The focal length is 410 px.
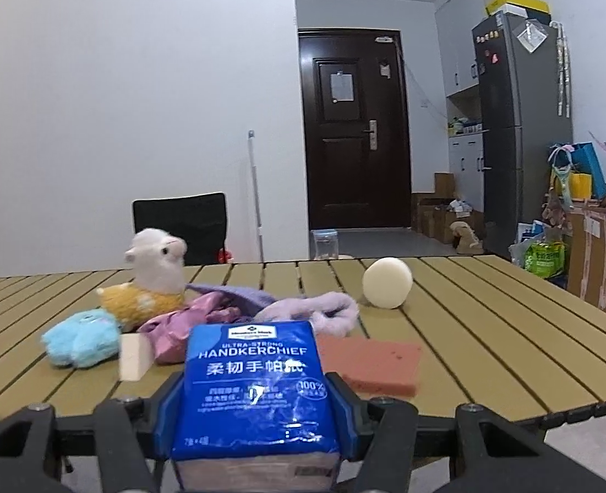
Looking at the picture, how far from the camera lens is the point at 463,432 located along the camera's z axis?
0.077 meters

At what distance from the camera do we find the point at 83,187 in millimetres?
1871

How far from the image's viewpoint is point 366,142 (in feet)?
13.624

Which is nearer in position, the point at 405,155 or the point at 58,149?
the point at 58,149

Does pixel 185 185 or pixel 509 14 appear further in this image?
pixel 509 14

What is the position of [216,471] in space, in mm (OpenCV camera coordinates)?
(-22, 60, 95)

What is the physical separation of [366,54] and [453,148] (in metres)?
1.336

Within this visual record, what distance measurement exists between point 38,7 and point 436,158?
385.2 centimetres

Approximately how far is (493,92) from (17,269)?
3.349 metres

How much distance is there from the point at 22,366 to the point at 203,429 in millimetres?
374

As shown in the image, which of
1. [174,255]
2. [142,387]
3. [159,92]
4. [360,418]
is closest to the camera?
[360,418]

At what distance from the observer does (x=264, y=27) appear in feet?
5.866

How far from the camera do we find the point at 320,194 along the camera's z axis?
420.7 cm

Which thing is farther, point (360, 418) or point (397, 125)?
point (397, 125)

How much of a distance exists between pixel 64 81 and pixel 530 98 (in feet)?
9.356

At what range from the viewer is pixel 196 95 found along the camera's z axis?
6.012 feet

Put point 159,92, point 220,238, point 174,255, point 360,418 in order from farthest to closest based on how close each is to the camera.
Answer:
1. point 159,92
2. point 220,238
3. point 174,255
4. point 360,418

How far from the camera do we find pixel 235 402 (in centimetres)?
10.9

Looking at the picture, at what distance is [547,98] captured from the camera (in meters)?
2.364

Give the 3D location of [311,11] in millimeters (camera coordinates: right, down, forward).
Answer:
(153, -2529, 3895)

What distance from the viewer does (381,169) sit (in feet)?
13.778

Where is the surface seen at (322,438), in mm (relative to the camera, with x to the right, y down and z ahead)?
(6, 50, 100)

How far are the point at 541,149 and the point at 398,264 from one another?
8.406ft
